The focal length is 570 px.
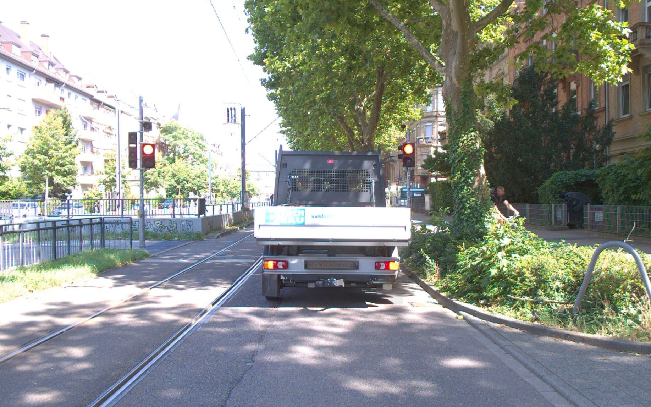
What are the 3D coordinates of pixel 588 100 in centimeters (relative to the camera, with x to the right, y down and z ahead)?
(1483, -552, 3221)

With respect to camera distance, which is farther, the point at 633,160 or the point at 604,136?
the point at 604,136

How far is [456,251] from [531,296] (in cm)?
359

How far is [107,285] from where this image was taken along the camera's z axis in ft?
33.7

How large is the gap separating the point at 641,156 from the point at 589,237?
9.63ft

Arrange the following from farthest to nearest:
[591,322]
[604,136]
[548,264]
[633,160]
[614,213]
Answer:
1. [604,136]
2. [614,213]
3. [633,160]
4. [548,264]
5. [591,322]

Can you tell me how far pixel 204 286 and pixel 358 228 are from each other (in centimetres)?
362

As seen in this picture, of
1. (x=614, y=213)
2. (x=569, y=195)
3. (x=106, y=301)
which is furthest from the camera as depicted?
(x=569, y=195)

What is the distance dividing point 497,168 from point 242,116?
1667cm

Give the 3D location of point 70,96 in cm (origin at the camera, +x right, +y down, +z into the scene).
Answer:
(-3292, -1311, 7402)

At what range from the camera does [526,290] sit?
23.7ft

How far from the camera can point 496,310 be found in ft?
23.8

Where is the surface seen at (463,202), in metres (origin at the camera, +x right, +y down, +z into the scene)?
(3.03, -0.03, 12.54)

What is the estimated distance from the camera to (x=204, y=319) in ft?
23.7

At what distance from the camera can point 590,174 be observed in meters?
23.5

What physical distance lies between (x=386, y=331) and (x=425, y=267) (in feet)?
14.9

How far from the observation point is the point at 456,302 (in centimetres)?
805

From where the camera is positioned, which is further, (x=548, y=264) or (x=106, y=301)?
(x=106, y=301)

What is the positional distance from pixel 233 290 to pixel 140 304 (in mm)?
1694

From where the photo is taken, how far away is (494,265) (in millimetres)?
7785

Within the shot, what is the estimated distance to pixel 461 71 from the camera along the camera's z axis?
40.5ft

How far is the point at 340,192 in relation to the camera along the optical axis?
1003 cm

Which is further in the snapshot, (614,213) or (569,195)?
(569,195)
